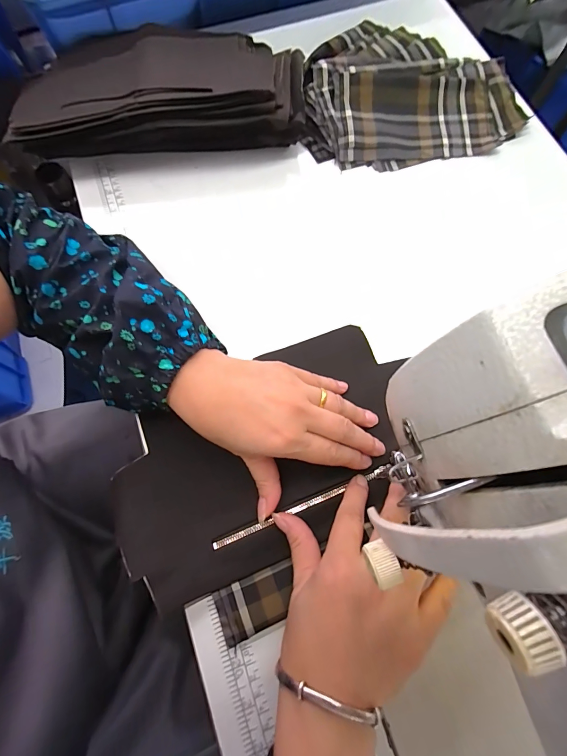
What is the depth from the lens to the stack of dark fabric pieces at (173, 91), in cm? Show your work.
Edges: (17, 99), (302, 85)
Actual size across the view ≈ 32.1 cm
Size in the image = sqrt((302 - 17)^2 + (99 - 85)^2) = 285 px
Focal length ≈ 340 px
Distance = focal length * actual size / size in the image = 340 * 32.1 / 285 = 38.3 cm
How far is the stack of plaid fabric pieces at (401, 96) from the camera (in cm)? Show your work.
Edges: (304, 111), (527, 116)
Actual size across the view ≈ 26.3 cm
Size in the image = sqrt((527 - 304)^2 + (116 - 111)^2) = 223 px
Distance = focal length * actual size / size in the image = 340 * 26.3 / 223 = 40.1 cm
